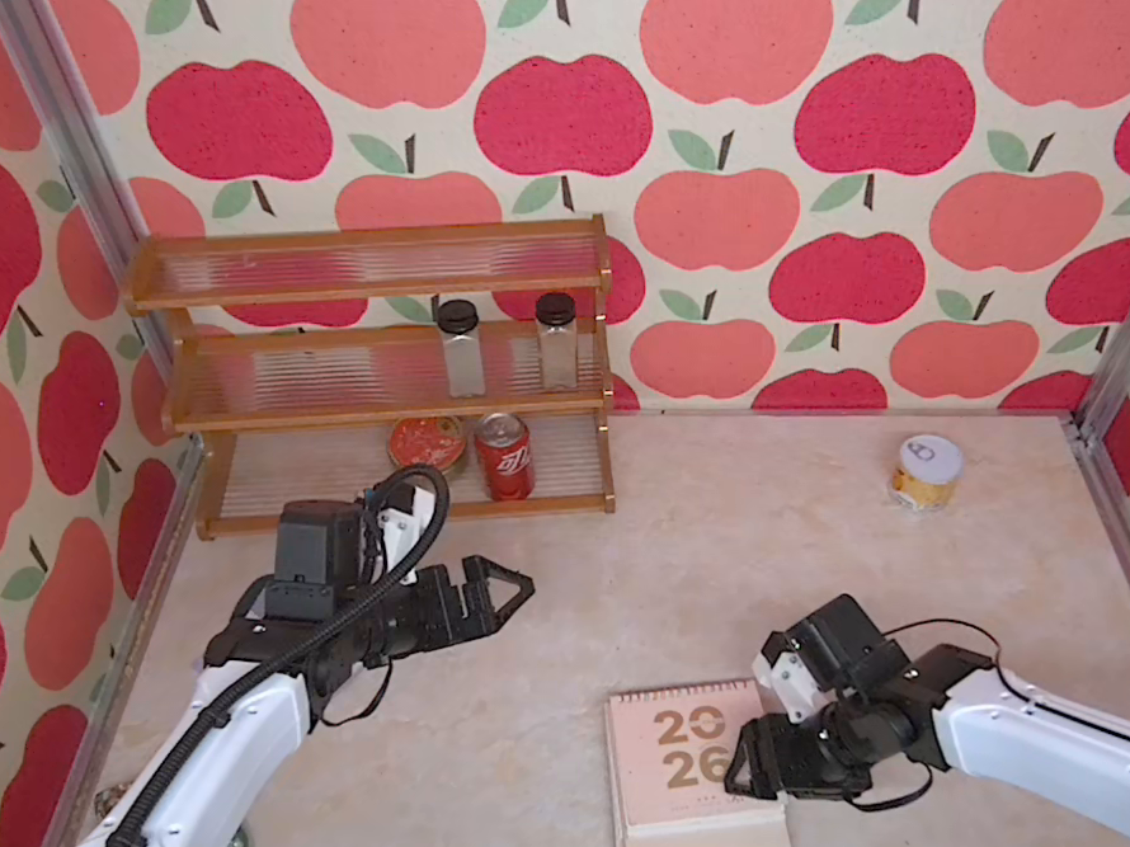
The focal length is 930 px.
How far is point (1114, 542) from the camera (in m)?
1.122
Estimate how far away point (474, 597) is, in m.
0.738
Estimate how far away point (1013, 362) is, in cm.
120.8
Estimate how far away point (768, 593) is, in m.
1.061
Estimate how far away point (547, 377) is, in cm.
103.0
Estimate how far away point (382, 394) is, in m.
1.217
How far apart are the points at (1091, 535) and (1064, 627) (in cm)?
16.0
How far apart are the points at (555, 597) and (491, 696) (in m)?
0.140
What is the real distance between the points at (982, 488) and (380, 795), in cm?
79.2
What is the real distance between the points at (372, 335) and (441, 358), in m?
0.204
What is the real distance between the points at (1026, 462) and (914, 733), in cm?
65.7
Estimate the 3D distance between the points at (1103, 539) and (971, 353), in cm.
28.0
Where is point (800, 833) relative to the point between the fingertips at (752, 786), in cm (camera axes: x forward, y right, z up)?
0.9, 4.7, -4.7
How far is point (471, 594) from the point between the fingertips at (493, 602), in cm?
10.1
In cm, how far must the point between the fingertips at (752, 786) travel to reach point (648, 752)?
10.2
